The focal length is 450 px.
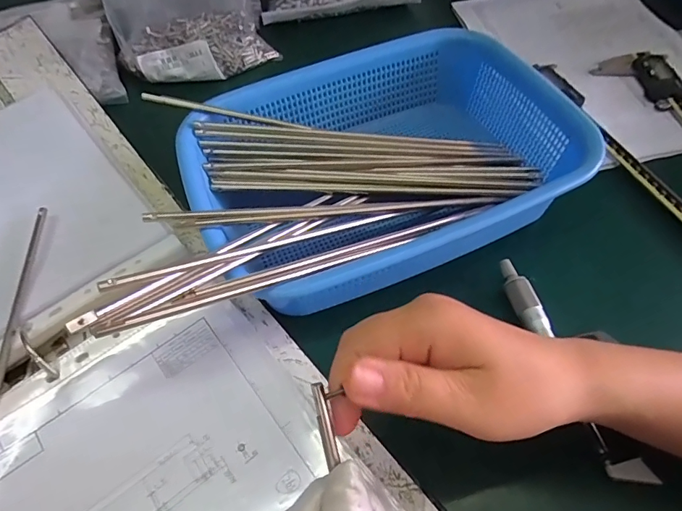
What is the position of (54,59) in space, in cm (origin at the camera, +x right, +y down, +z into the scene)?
(-28.5, -19.5, 44.9)

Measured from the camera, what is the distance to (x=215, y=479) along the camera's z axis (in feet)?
0.845

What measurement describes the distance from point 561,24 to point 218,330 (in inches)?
19.81

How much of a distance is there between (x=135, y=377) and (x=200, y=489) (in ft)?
0.280

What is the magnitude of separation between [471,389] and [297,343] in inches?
6.53

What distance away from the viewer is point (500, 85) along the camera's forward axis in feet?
1.287

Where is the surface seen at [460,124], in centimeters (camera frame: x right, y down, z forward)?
(11.9, -13.0, 44.5)

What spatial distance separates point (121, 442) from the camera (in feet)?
0.894

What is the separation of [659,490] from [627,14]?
48.8cm

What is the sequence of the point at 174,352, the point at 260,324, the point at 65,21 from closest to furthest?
the point at 174,352, the point at 260,324, the point at 65,21

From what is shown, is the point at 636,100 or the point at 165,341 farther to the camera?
the point at 636,100

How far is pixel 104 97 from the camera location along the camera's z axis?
46.4 cm

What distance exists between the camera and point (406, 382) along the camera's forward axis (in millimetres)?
180

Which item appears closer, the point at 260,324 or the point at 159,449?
the point at 159,449

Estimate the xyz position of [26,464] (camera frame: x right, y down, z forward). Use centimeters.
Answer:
(-18.5, 12.3, 26.4)

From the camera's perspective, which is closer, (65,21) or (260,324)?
(260,324)

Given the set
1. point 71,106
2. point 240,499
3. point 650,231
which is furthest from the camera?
point 71,106

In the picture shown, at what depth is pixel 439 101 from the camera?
1.445 feet

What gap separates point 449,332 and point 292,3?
482mm

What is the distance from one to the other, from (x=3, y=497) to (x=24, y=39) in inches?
16.88

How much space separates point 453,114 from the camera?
0.444 meters

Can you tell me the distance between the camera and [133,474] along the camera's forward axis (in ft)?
0.858

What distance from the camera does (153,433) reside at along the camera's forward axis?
274 mm
